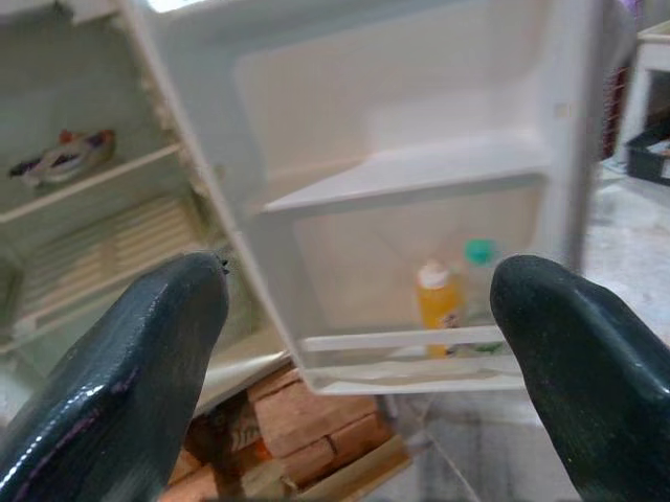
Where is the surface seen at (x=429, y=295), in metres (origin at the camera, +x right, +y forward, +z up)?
(0.118, 0.546, -0.057)

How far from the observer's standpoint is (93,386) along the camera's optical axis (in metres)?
0.056

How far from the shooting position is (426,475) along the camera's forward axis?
82.0 cm

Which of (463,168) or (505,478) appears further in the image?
(505,478)

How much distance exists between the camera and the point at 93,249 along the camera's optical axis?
792 mm

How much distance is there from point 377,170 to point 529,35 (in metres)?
0.188

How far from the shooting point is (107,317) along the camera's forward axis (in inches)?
2.68

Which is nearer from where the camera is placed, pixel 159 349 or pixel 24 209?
pixel 159 349

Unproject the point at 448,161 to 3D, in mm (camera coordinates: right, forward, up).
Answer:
(115, 442, 92)

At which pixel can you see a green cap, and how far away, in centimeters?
(479, 250), 51.2 centimeters

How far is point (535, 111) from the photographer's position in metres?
0.420

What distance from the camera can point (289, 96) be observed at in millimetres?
461

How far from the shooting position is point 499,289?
0.328 feet

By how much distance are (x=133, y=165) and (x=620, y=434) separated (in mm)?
682

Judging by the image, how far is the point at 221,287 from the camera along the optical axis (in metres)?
0.100

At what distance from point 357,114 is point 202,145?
166mm

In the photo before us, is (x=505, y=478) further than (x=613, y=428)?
Yes

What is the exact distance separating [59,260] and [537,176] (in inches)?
31.69

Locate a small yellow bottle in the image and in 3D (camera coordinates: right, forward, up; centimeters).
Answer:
(440, 305), at (13.2, 55.0, -7.1)
